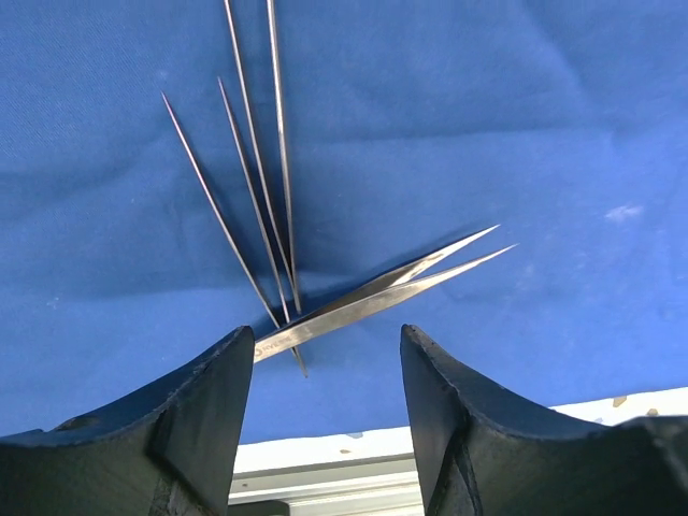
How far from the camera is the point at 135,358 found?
0.600 feet

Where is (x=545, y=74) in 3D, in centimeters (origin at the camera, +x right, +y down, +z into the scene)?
(6.6, -6.3, 14.0)

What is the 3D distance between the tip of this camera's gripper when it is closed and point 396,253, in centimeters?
4.7

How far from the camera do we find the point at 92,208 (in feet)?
0.473

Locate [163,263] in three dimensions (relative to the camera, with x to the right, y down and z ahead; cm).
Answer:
(-7.2, 0.1, 16.0)

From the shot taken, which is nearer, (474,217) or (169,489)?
(169,489)

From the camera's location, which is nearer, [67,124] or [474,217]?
[67,124]

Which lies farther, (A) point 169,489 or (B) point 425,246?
(B) point 425,246

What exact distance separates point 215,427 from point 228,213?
0.078m

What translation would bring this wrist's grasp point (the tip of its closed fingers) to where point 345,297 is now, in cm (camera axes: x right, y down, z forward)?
(0.6, -0.9, 3.3)

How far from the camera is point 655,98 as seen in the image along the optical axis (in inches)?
6.03

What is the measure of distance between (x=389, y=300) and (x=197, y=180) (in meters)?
0.093

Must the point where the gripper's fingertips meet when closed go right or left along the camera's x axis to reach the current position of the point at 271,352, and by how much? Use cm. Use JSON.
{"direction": "left", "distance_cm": 2.7}

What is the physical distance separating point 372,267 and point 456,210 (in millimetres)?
41

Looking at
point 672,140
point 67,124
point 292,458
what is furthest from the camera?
point 292,458

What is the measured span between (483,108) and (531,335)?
123mm

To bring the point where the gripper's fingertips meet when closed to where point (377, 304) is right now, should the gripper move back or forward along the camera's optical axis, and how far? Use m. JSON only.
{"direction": "forward", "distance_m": 0.037}

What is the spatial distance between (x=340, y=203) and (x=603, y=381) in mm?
196

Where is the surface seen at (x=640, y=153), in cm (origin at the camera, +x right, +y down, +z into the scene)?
(11.6, -4.3, 16.6)

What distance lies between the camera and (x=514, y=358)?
22.0cm

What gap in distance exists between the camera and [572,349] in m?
0.224

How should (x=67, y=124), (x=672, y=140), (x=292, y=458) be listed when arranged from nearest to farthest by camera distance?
(x=67, y=124) → (x=672, y=140) → (x=292, y=458)

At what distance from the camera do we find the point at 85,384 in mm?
186

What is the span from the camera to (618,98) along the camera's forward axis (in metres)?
0.151

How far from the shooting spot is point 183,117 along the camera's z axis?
0.132 m

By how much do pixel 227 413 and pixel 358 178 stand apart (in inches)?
3.55

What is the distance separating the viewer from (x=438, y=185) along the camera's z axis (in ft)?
0.528
